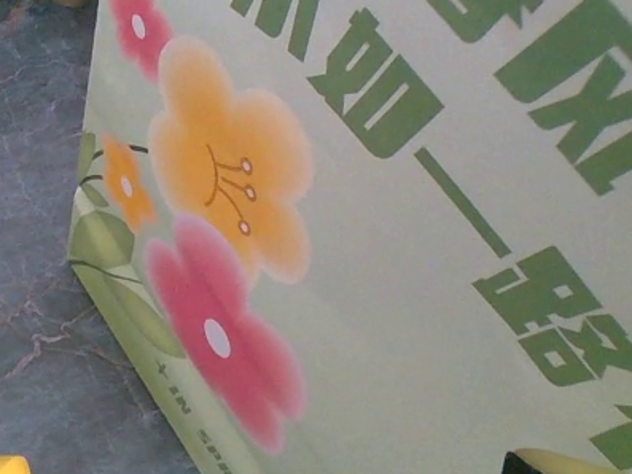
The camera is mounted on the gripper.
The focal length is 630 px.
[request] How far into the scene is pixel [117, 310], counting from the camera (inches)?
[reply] 9.2 inches
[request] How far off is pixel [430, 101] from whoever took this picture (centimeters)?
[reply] 9.1 centimeters
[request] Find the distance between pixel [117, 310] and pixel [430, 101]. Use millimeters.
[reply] 176 millimeters
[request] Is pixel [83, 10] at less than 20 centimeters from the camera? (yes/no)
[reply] no
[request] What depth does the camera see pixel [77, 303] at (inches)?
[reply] 10.0 inches
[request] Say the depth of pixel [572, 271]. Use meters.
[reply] 0.083 meters
